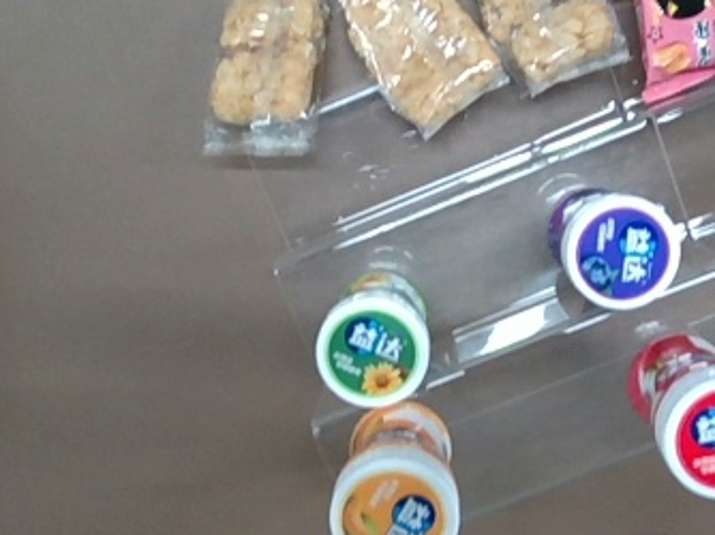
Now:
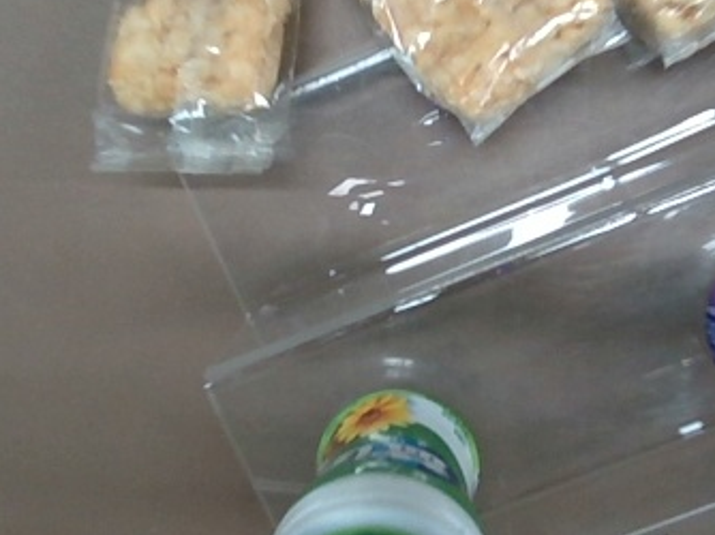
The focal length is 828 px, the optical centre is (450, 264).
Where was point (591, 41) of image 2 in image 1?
[490, 83]
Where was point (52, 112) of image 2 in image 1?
[166, 121]
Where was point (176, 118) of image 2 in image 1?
[254, 124]
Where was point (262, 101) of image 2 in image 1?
[303, 115]
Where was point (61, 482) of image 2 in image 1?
[162, 357]
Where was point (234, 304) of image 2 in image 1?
[277, 241]
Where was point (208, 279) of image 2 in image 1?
[261, 225]
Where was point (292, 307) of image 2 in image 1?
[313, 242]
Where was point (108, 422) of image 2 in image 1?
[194, 318]
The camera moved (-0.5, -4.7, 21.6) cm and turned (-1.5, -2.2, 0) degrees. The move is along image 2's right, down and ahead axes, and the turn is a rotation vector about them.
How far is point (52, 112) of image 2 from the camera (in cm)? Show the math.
In image 1: (166, 121)
Lens distortion: small
With the camera's turn undone = (166, 121) rotated by (1.5, 2.2, 0) degrees = (200, 100)
Disparity in x = 200 - 52 = 148 px
Pixels from centre = 200 - 450 = -250 px
Depth = (focal length · move right - pixels from centre · move ahead) / disparity = (828 · (-0.5) - (-250) · 21.6) / 148 = (-414 - (-5400)) / 148 = 4986 / 148 = 33.7 cm
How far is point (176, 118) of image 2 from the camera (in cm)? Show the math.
In image 1: (254, 124)
Lens distortion: small
With the camera's turn undone = (254, 124) rotated by (1.5, 2.2, 0) degrees = (286, 103)
Disparity in x = 286 - 176 = 110 px
Pixels from centre = 286 - 450 = -164 px
Depth = (focal length · move right - pixels from centre · move ahead) / disparity = (828 · (-0.5) - (-164) · 21.6) / 110 = (-414 - (-3542.4)) / 110 = 3128.4 / 110 = 28.4 cm
